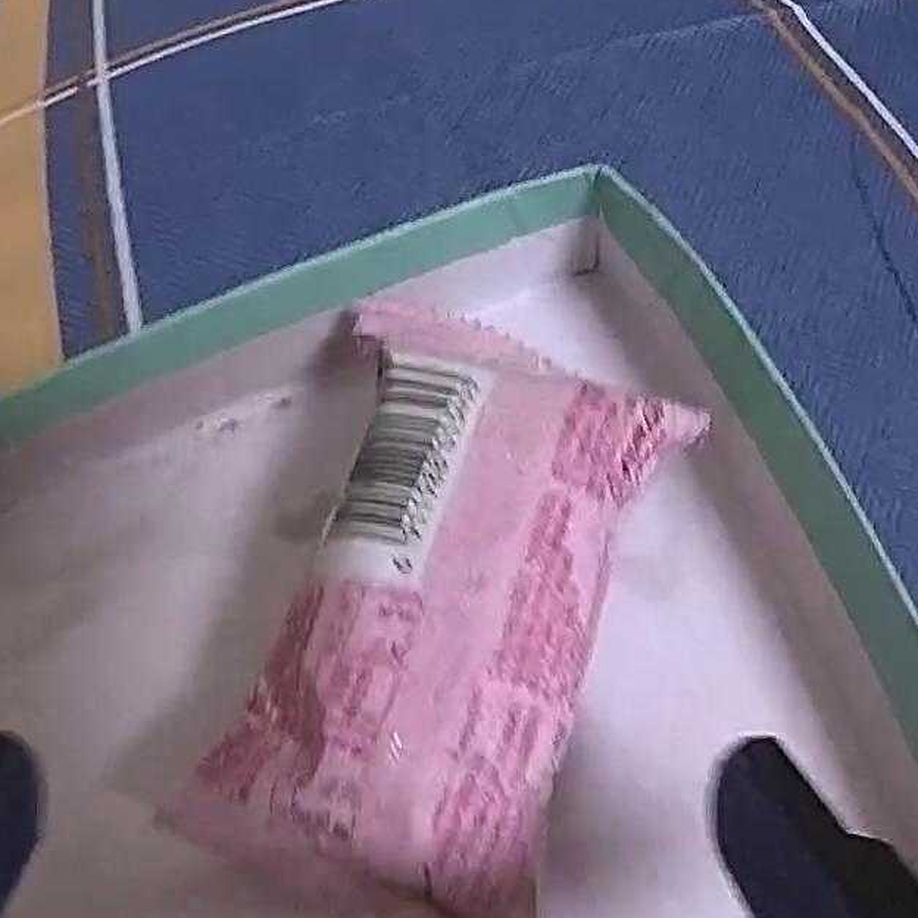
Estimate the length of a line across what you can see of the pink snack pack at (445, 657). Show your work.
Physical size ~ 8.3 cm
Endpoints: (362, 879), (555, 369)
Size in the image = sqrt((555 - 362)**2 + (879 - 369)**2) = 545 px
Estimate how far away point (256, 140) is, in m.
0.229
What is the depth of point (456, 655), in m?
0.123
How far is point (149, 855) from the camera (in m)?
0.157
